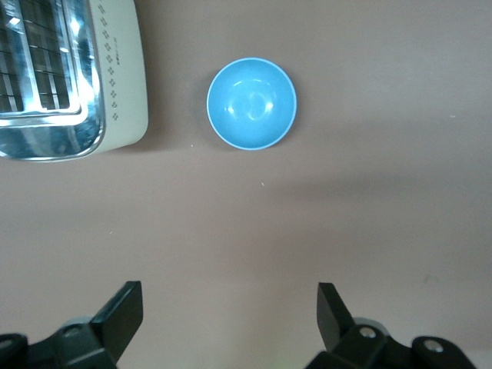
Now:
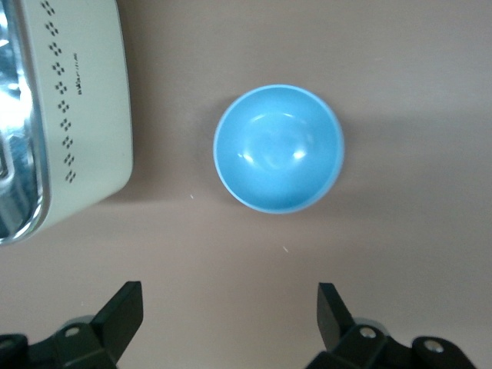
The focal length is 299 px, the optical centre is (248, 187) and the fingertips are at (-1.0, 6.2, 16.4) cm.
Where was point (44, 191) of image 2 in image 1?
[102, 122]
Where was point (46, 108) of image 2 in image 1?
[103, 70]
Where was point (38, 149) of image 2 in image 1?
[99, 95]
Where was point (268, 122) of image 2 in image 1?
[245, 86]
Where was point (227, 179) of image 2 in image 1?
[217, 127]
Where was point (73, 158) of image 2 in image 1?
[116, 105]
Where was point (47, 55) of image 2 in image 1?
[102, 38]
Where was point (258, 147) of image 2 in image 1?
[238, 103]
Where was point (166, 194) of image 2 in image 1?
[172, 144]
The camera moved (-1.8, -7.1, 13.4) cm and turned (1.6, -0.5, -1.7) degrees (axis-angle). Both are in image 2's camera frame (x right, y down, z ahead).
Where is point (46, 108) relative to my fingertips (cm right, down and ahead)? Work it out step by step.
Match in image 1: (103, 70)
Lens distortion: small
With the camera's turn undone = (103, 70) rotated by (-1.6, 0.5, 1.7) degrees = (111, 76)
Parallax in x = 111 - 46 = 65 px
Pixels from centre = 111 - 248 = -137 px
Depth = (focal length * move right - pixels from centre * move ahead) / parallax = (299 * (-1.8) - (-137) * 13.4) / 65 = (-538.2 - (-1835.8)) / 65 = 1297.6 / 65 = 20.0 cm
Right of the camera: about -13.7 cm
Down from the camera: about -5.4 cm
Offset = (right, down, depth) - fingertips = (-13.7, -5.4, 20.0) - (-1.0, 6.2, 16.4) = (-12.7, -11.6, 3.6) cm
Would closing now pinch that exact spot? no
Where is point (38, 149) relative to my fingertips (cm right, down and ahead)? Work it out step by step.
Match in image 1: (99, 95)
Lens distortion: small
With the camera's turn undone = (99, 95) rotated by (-1.6, 0.5, 1.7) degrees = (106, 100)
Parallax in x = 106 - 38 = 68 px
Pixels from centre = 106 - 248 = -142 px
Depth = (focal length * move right - pixels from centre * move ahead) / parallax = (299 * (-1.8) - (-142) * 13.4) / 68 = (-538.2 - (-1902.8)) / 68 = 1364.6 / 68 = 20.1 cm
Right of the camera: about -14.4 cm
Down from the camera: about -2.6 cm
Offset = (right, down, depth) - fingertips = (-14.4, -2.6, 20.1) - (-1.0, 6.2, 16.4) = (-13.4, -8.8, 3.7) cm
Would closing now pinch that exact spot? no
